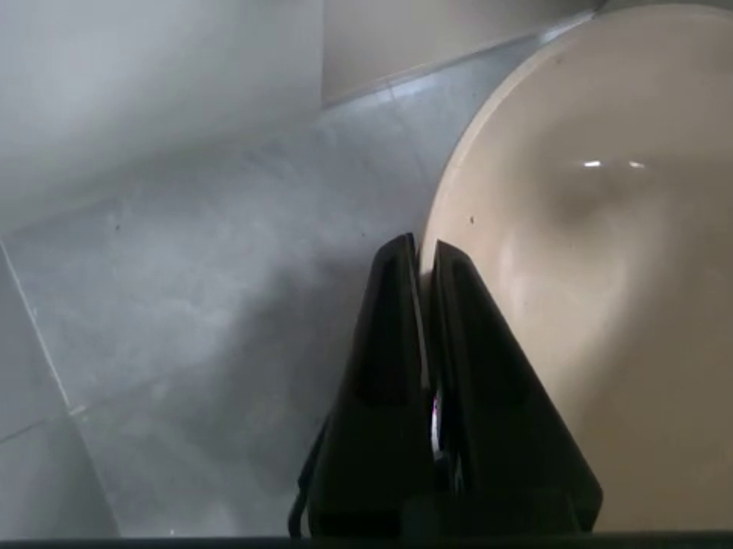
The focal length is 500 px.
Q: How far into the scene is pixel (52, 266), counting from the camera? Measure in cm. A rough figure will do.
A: About 64 cm.
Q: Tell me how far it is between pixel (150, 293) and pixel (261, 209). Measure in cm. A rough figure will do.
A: Estimated: 18 cm.
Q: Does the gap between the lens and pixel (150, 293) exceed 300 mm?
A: yes
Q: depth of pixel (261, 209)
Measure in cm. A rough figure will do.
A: It's about 68 cm away.
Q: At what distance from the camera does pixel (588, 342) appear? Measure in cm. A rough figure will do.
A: Pixel (588, 342) sits about 16 cm away.
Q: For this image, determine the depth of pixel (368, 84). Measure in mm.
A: 567 mm.
